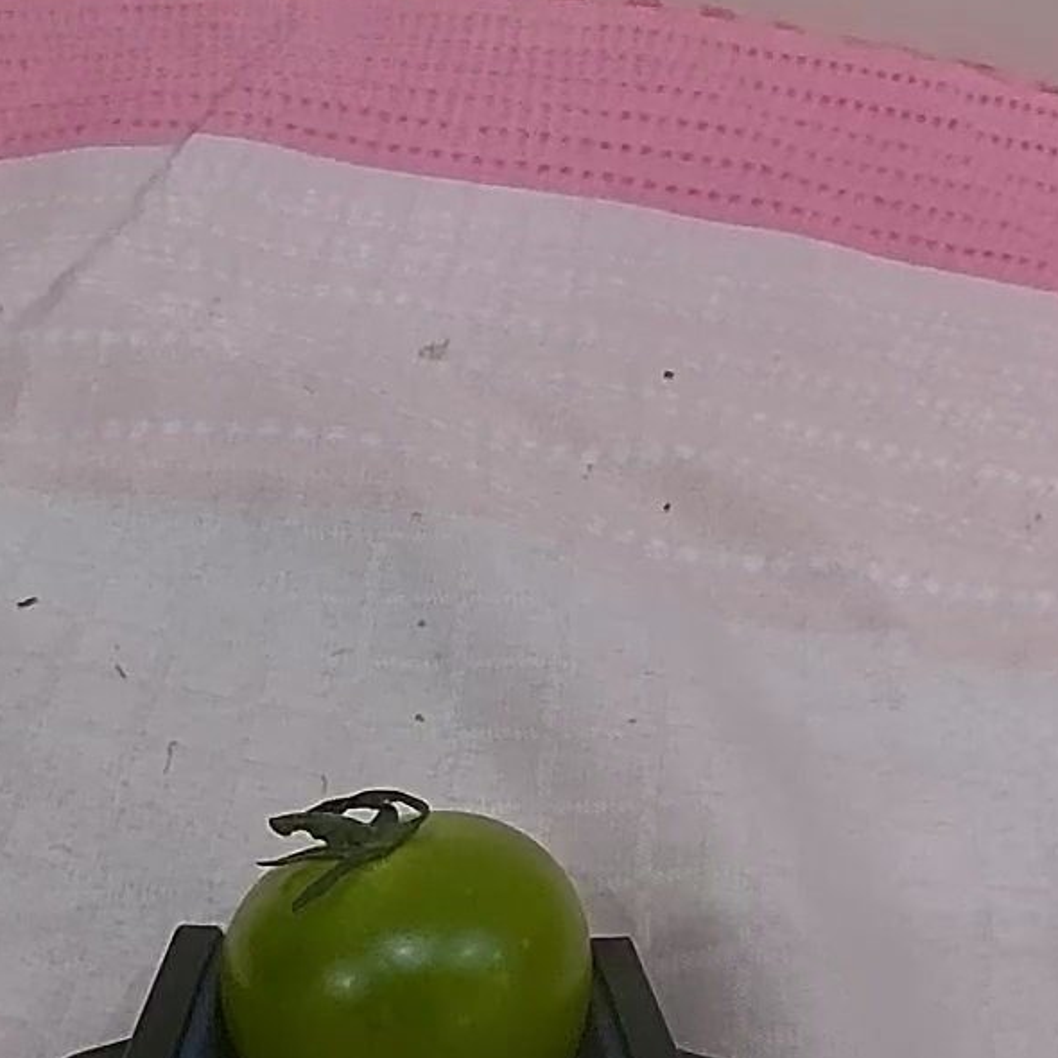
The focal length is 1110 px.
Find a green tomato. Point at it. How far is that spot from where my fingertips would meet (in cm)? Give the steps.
Where the fingertips would meet: at (407, 984), depth ≈ 12.9 cm
Green tomato: at (407, 1008), depth ≈ 9.6 cm
Forward = object depth − fingertip depth = 9.6 − 12.9 = -3.3 cm
Right of the fingertips ≈ 0.0 cm
Down from the fingertips ≈ -0.7 cm
Straight-line distance = √(forward² + right² + down²) = √((-3.3)² + 0.0² + (-0.7)²) = 3.4 cm
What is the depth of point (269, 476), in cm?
17.6
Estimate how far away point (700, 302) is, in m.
0.217
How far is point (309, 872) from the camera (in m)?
0.106
